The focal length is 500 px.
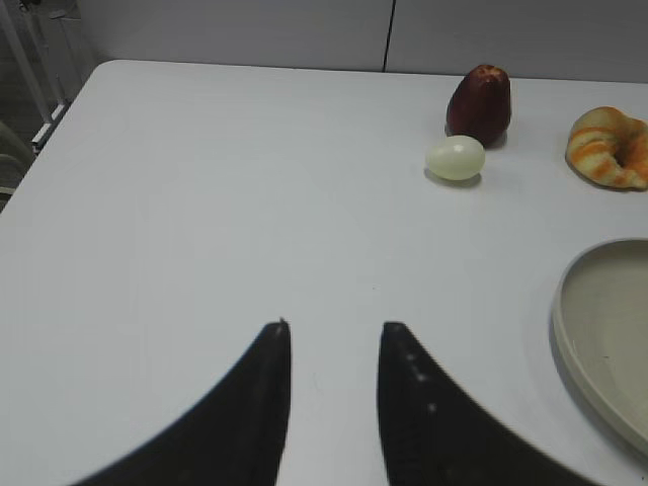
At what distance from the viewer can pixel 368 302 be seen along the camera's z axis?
396 millimetres

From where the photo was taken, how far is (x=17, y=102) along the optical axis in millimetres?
1916

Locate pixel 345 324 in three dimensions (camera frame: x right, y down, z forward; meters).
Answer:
(0.017, 0.075, 0.381)

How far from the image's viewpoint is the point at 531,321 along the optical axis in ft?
1.28

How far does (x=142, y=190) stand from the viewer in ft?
1.57

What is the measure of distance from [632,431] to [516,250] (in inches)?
6.85

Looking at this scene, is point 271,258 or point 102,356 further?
point 271,258

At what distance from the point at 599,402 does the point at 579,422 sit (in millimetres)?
27

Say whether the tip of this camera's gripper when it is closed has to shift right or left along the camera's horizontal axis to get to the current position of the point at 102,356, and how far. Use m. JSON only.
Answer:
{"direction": "left", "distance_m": 0.161}

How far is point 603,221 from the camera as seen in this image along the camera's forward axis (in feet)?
1.56

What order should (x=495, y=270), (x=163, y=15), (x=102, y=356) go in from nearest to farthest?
(x=102, y=356) → (x=495, y=270) → (x=163, y=15)

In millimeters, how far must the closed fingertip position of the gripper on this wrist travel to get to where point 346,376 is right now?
244

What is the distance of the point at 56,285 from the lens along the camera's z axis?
40.1cm

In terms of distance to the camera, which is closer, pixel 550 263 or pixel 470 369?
pixel 470 369

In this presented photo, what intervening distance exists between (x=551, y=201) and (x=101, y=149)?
458 mm

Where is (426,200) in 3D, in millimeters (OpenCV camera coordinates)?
(100, -25, 483)

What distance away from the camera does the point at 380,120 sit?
0.58 meters

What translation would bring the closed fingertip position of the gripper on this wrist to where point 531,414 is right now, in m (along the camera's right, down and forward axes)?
(0.137, 0.091, 0.218)

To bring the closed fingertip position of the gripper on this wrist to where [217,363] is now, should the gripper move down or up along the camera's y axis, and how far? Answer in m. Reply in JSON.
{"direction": "down", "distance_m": 0.063}

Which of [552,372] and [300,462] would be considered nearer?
[300,462]

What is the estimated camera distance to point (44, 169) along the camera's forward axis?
0.50 meters

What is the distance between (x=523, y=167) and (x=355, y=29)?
0.27m

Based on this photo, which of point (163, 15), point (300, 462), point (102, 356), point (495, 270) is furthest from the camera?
point (163, 15)

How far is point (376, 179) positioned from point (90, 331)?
0.29m

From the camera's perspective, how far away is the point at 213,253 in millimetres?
427

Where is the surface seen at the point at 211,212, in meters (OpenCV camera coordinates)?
(-0.105, -0.013, 0.462)

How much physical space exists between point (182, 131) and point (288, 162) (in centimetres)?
12.8
